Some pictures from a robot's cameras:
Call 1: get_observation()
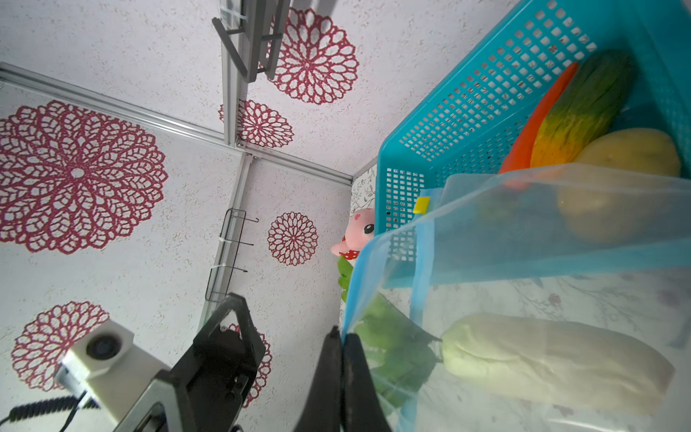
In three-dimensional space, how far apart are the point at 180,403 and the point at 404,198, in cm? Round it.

40

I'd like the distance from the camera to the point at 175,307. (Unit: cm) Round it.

64

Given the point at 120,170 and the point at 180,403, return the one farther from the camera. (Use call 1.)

point at 120,170

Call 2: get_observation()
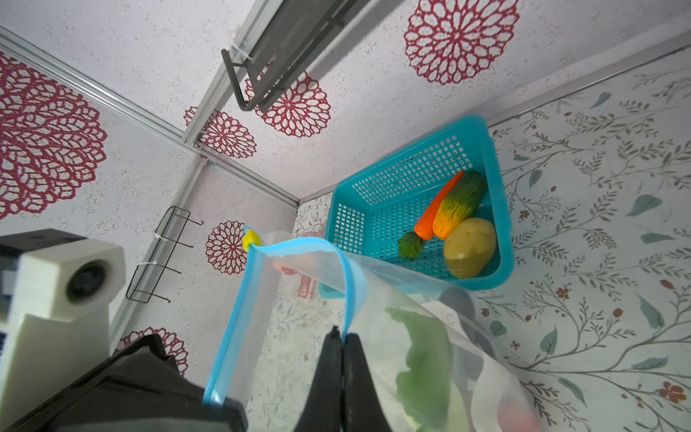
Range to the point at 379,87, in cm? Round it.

51

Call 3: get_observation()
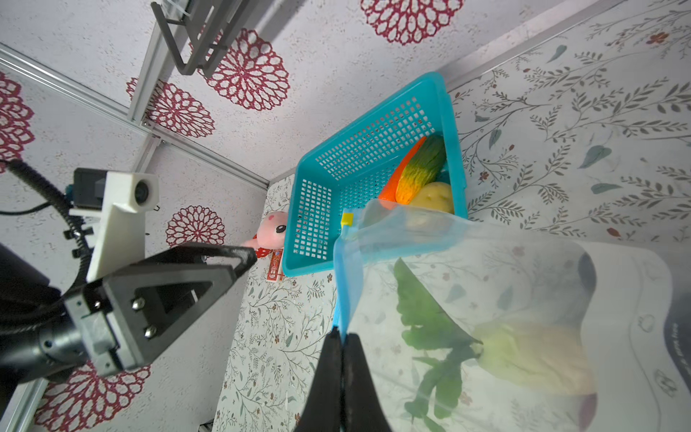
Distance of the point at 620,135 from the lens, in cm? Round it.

28

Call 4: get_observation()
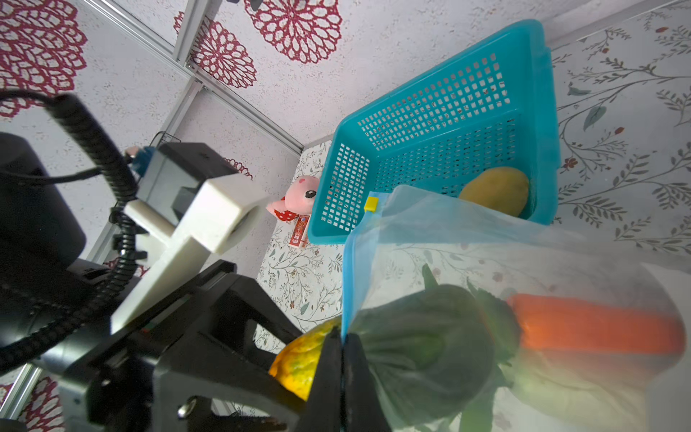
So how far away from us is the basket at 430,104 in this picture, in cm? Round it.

41

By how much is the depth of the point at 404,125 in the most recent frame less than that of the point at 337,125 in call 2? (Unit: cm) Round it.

17

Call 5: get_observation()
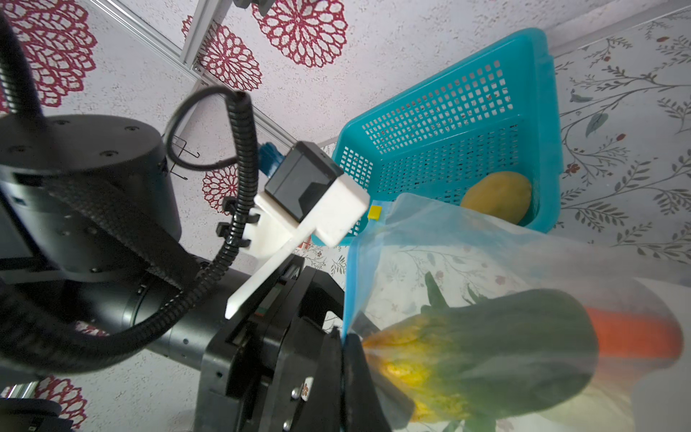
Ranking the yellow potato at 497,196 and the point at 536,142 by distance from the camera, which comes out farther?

yellow potato at 497,196

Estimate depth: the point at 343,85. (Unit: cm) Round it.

61

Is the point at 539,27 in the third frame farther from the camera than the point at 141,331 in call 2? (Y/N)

N.

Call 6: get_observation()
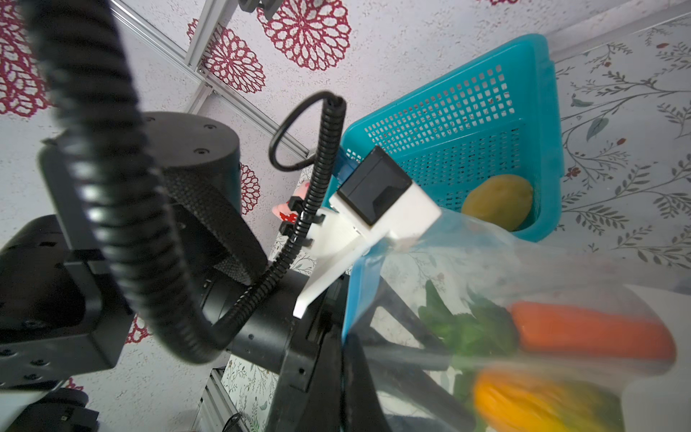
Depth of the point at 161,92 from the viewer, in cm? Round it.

67

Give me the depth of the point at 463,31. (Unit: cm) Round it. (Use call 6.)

42

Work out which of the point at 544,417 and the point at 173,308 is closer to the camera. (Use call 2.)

point at 544,417

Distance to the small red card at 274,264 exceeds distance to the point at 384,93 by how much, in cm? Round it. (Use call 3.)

12

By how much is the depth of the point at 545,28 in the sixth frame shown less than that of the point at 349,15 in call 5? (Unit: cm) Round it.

8

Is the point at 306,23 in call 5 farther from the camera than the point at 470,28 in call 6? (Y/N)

Y.

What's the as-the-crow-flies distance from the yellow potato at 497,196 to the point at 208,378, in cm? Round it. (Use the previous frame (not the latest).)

32

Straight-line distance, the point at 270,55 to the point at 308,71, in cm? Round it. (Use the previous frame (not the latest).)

10

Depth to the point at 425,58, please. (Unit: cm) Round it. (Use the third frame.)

47

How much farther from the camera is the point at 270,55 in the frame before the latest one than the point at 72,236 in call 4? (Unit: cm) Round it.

46

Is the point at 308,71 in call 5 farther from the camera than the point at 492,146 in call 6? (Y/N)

Y.

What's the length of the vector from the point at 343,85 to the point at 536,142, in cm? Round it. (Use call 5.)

47

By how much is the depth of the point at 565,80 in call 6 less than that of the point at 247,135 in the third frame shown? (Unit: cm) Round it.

38

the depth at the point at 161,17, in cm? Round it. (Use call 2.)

46

